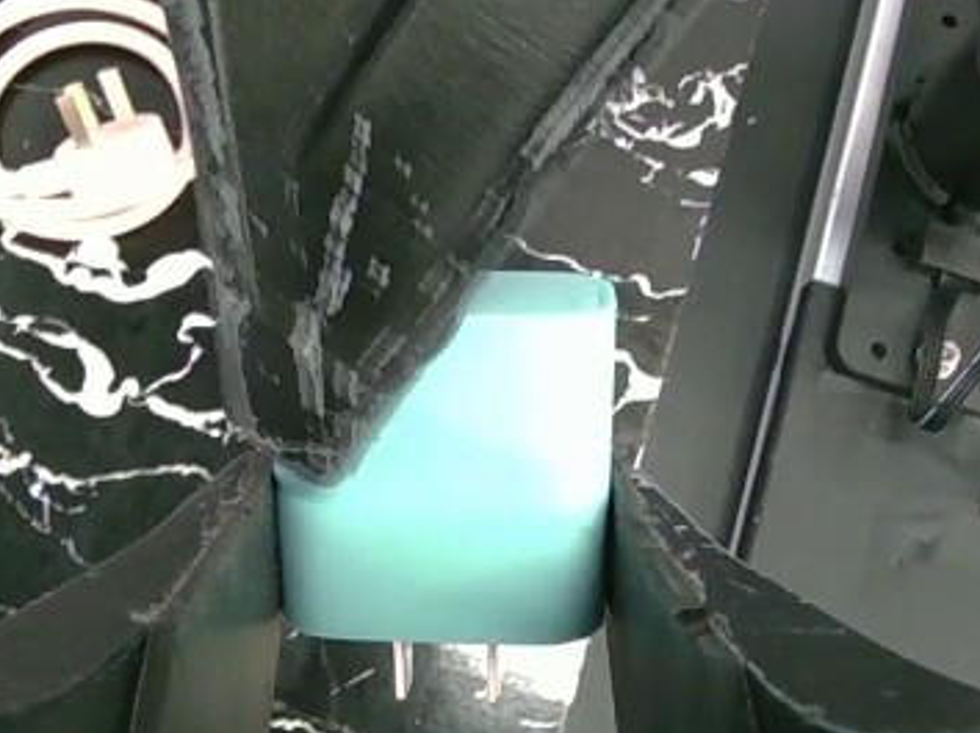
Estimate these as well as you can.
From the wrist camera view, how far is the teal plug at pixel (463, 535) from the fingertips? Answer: 0.9 inches
